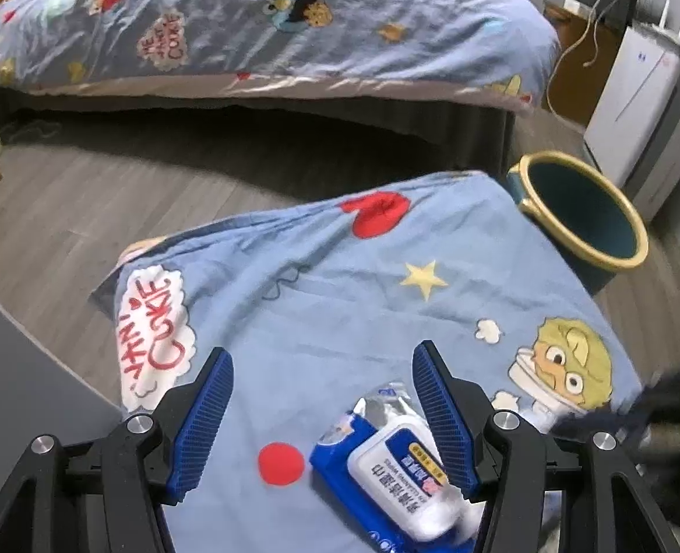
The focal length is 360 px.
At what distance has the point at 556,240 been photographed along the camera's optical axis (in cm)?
41.9

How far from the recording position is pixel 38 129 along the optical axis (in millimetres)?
927

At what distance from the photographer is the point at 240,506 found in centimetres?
22.6

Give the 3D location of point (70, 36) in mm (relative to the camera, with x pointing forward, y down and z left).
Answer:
(641, -693, 779)

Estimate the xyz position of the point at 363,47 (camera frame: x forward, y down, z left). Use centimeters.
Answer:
(56.5, -42.0, -4.8)

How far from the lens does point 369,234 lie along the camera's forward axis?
0.406m

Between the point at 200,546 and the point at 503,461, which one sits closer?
the point at 503,461

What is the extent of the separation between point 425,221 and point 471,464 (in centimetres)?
37.6

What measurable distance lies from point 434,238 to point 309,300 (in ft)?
0.559

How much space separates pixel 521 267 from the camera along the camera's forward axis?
0.400 meters

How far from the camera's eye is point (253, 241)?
0.373 m

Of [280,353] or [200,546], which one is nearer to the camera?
[200,546]

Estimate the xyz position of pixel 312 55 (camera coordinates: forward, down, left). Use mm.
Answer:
(600, -426, 51)

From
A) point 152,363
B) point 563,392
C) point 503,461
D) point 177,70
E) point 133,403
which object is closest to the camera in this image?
point 503,461

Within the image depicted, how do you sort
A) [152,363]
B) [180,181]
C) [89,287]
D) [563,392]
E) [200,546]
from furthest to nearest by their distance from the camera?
1. [180,181]
2. [89,287]
3. [563,392]
4. [152,363]
5. [200,546]

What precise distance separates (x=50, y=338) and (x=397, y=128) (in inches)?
31.96

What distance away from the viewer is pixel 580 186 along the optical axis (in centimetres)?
54.8

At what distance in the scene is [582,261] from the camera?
1.315 feet

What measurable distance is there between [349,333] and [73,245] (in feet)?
2.257

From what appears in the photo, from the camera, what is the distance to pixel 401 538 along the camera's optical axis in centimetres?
20.0

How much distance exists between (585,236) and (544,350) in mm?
397

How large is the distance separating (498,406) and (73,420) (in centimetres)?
35.7

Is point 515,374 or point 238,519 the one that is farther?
point 515,374
